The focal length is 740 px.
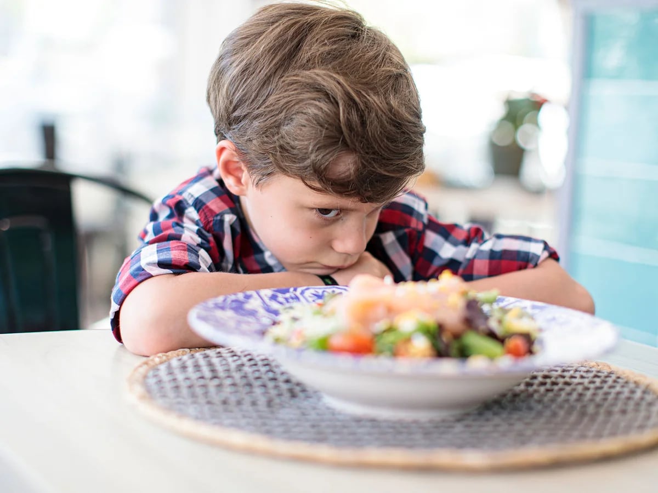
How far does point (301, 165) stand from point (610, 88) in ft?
6.69

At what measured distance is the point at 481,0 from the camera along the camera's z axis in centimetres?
424

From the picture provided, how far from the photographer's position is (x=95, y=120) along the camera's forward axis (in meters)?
3.88

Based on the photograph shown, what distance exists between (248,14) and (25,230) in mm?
3393

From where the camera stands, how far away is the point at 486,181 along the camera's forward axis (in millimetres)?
3758

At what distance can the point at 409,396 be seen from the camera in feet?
1.80

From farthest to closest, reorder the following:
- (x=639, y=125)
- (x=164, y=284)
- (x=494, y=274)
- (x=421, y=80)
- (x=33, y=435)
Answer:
(x=421, y=80) > (x=639, y=125) > (x=494, y=274) > (x=164, y=284) > (x=33, y=435)

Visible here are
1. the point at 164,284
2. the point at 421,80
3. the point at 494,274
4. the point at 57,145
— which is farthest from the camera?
the point at 421,80

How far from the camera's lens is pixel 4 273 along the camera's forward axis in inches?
53.1

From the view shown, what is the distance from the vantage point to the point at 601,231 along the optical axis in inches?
103

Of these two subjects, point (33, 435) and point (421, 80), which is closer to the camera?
point (33, 435)

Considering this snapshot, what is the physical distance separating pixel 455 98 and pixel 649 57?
74.7 inches

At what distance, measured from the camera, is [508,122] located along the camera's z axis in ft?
11.3

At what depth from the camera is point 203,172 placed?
1131 millimetres

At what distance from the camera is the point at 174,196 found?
3.54ft

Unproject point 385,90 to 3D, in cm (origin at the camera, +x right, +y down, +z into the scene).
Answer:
(7, -19, 90)

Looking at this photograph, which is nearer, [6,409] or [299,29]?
[6,409]

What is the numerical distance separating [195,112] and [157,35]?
0.47 meters

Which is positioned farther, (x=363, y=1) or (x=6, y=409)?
(x=363, y=1)

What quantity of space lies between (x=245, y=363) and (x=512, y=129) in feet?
9.79

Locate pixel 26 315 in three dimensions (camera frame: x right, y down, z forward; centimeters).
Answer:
(-59, 14, 145)

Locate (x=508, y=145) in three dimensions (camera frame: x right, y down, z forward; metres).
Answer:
(0.86, -0.49, 3.55)

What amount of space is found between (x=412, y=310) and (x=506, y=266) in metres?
0.60
